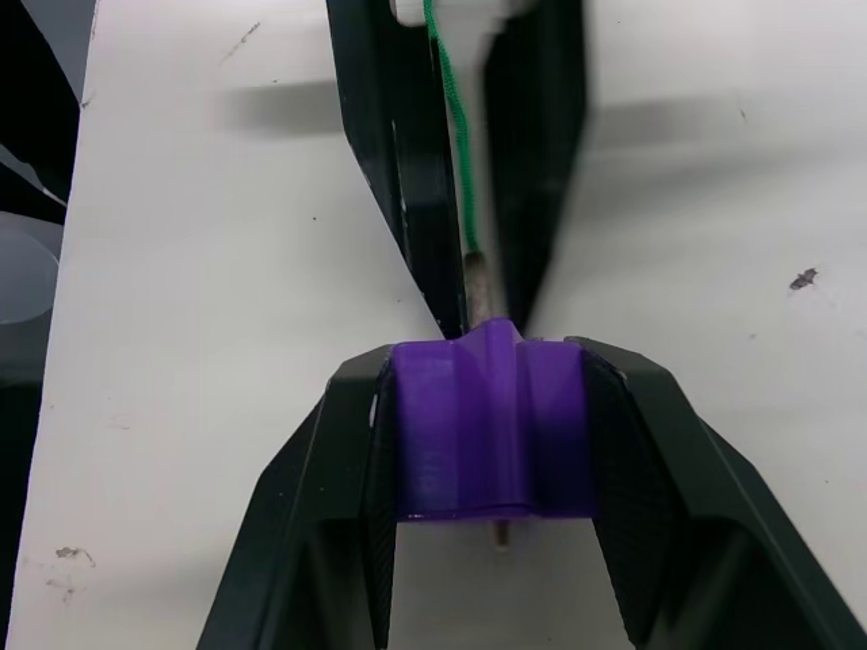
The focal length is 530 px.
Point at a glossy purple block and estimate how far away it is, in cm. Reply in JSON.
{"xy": [492, 413], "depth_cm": 7.8}
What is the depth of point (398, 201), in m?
0.085
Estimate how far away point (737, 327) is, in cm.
11.2
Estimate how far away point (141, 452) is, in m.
0.105
